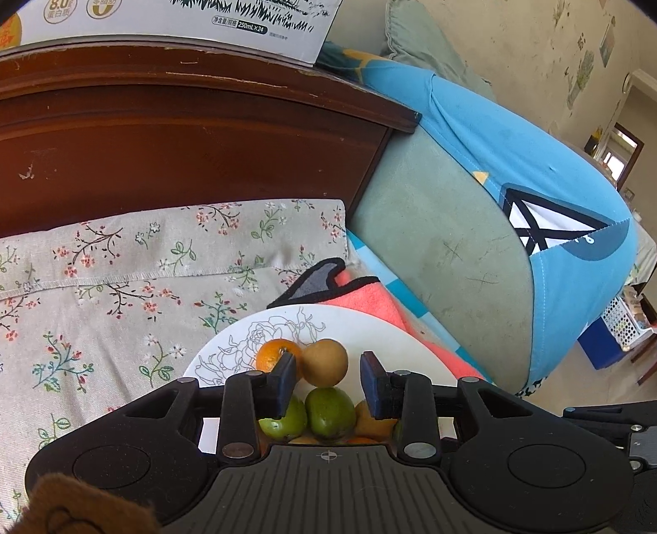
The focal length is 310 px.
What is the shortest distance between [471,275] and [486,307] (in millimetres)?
38

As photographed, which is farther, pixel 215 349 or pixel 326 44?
pixel 326 44

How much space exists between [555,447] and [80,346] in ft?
0.795

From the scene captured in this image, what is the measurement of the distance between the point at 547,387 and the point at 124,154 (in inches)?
53.40

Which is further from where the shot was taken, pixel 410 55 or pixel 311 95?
pixel 410 55

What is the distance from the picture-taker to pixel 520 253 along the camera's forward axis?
0.861 feet

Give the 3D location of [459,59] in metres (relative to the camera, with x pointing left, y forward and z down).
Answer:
(-0.358, 0.664, -0.580)

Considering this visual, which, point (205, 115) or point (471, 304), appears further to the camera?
point (471, 304)

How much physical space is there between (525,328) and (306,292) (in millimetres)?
218

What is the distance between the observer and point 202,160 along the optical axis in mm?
245

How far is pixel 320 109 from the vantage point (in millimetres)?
272

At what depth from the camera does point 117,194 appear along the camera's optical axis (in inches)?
8.41

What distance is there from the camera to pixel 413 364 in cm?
22.2

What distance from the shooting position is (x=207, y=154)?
243 mm

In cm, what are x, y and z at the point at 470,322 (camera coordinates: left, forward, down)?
(-15.6, 31.4, 5.9)

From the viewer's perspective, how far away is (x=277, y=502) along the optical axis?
4.3 centimetres

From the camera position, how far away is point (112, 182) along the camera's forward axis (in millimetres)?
204
